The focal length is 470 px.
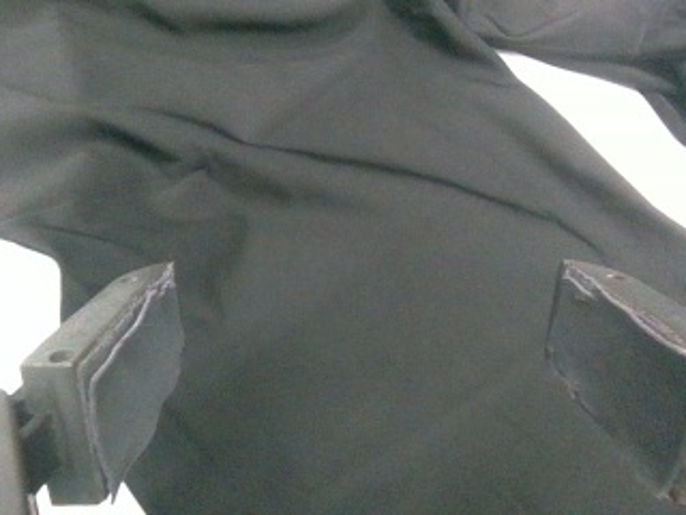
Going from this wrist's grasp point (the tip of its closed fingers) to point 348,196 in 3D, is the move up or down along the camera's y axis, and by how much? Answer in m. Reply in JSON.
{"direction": "up", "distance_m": 0.030}

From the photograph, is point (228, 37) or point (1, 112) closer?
point (1, 112)

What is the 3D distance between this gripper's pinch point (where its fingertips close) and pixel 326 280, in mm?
40

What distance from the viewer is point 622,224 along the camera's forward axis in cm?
19.0

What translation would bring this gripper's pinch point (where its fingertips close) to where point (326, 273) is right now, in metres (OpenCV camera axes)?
(-0.009, -0.002, 0.040)

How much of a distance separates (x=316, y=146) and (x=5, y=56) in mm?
119

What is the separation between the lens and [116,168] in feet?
0.503

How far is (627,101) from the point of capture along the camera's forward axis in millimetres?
230

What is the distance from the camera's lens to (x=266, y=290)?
146mm

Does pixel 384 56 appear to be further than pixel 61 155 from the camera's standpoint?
Yes

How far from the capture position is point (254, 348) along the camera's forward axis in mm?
137

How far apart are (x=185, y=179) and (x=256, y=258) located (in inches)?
1.51

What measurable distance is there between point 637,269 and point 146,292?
177 mm

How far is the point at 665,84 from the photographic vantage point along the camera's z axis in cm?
24.3

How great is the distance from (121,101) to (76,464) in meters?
0.141

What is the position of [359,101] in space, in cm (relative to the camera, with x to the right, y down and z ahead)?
(0.6, -6.4, 19.1)

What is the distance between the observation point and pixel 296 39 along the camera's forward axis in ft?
0.653

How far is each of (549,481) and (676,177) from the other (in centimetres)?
15.4

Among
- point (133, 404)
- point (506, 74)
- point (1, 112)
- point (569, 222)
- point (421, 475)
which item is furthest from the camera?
point (506, 74)

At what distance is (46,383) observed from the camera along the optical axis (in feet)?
0.196

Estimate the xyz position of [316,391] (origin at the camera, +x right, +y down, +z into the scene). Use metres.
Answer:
(-0.008, 0.039, 0.136)

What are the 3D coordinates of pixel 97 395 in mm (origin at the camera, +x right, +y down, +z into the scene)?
(-35, 20, 64)

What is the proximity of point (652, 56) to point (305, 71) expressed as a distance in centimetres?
18.6

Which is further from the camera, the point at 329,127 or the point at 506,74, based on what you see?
the point at 506,74

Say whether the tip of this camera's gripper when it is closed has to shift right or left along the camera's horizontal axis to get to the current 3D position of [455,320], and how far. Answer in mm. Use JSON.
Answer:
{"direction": "right", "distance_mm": 33}

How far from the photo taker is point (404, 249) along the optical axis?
0.164 m

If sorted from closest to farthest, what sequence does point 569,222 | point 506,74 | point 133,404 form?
point 133,404
point 569,222
point 506,74
